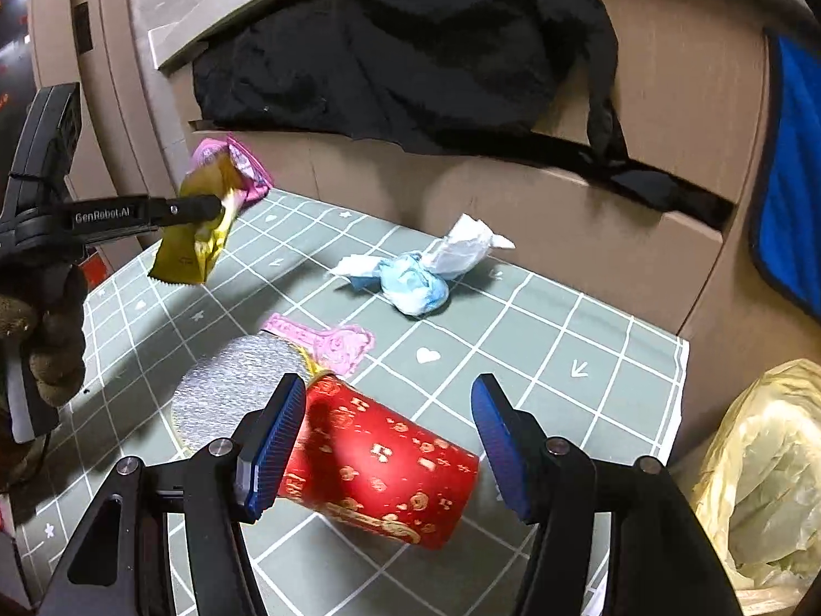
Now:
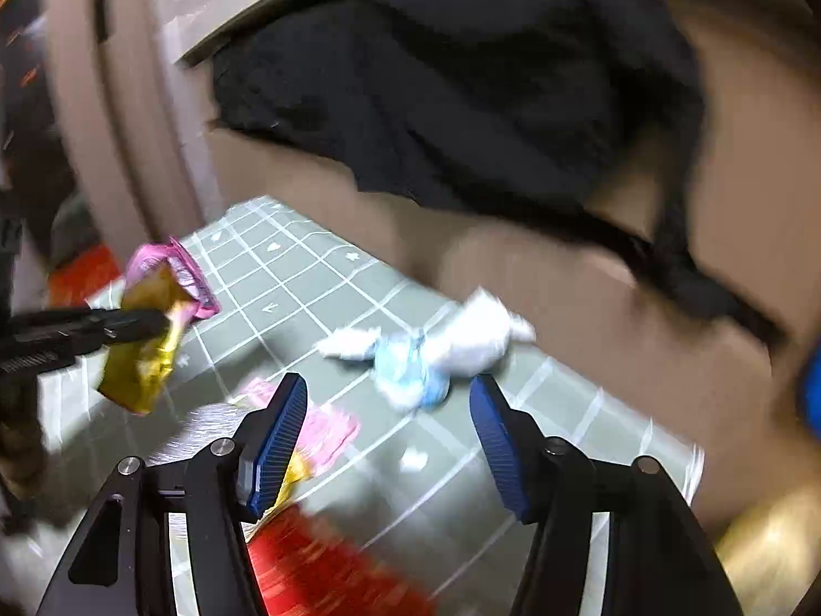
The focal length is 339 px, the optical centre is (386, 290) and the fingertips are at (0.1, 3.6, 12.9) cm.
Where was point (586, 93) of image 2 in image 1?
[524, 45]
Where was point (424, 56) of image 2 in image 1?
[399, 34]
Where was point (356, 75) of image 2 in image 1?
[344, 54]
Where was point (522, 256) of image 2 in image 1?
[492, 182]
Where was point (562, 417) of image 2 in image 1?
[550, 312]
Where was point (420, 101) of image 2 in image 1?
[398, 69]
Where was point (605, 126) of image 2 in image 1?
[542, 67]
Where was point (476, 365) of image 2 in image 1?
[469, 266]
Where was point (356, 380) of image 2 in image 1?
[365, 302]
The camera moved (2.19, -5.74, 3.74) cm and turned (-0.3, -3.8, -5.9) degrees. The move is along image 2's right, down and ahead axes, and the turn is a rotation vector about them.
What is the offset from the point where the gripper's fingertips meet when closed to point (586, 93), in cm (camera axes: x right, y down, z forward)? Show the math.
Match in image 1: (524, 45)
Lens distortion: too large to triangulate
Estimated depth ≈ 11.8 cm
Right of the camera ≈ 9.3 cm
Down from the camera ≈ -9.2 cm
From the fingertips = (right, down, depth) - fingertips = (9.3, -9.2, 11.8) - (0.1, 3.6, 12.9) = (9.2, -12.8, -1.1) cm
Between the fingers? no
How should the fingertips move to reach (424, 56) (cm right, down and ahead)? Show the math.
Match in image 1: (399, 34)
Lens distortion: too large to triangulate
Estimated depth ≈ 17.7 cm
Right of the camera ≈ 2.4 cm
Down from the camera ≈ -14.9 cm
From the fingertips = (right, down, depth) - fingertips = (2.4, -14.9, 17.7) - (0.1, 3.6, 12.9) = (2.3, -18.5, 4.8) cm
Between the fingers? no
